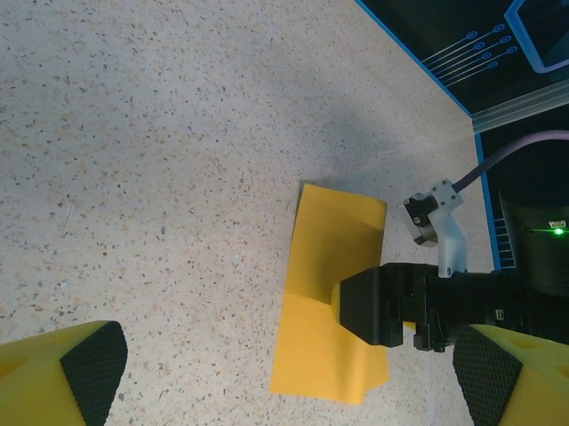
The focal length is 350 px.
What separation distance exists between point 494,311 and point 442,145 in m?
0.48

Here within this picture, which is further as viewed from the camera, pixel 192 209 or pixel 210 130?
pixel 210 130

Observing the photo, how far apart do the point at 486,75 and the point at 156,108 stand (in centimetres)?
73.3

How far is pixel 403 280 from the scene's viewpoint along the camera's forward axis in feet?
0.86

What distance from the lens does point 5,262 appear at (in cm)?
18.0

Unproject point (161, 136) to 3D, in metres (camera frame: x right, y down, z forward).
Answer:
(-0.092, -0.057, 0.257)

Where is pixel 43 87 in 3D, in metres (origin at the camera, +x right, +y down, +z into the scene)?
(-0.147, -0.077, 0.209)

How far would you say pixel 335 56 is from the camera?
1.478ft

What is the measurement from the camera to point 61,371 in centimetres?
6.9

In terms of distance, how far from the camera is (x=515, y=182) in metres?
0.21

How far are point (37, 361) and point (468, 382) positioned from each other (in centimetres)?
9.9

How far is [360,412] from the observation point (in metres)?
0.34

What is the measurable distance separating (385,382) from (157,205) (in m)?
0.31

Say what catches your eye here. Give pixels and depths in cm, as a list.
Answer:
- sheet [329,274]: 34.4 cm

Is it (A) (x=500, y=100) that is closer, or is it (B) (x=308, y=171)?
(B) (x=308, y=171)

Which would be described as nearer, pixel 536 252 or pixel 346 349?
pixel 536 252

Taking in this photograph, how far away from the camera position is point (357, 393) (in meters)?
0.32

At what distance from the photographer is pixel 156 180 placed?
9.74 inches
